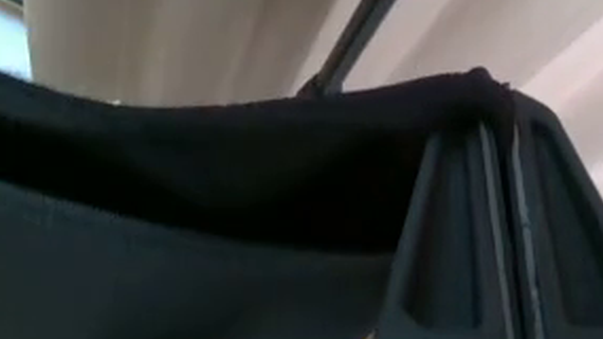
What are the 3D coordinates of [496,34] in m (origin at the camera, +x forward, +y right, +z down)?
(0.797, 0.233, -0.163)

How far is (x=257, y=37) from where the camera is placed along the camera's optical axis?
3.348ft

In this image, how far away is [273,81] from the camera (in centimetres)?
112.5

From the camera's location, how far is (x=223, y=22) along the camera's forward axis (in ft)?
3.343

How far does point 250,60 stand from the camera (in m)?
1.086

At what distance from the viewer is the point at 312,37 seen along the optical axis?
974mm

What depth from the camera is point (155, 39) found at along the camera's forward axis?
114.2cm

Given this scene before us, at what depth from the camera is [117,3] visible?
1.070 m

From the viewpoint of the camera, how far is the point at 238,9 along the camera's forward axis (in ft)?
3.204

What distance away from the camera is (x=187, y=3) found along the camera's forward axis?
1.014 metres
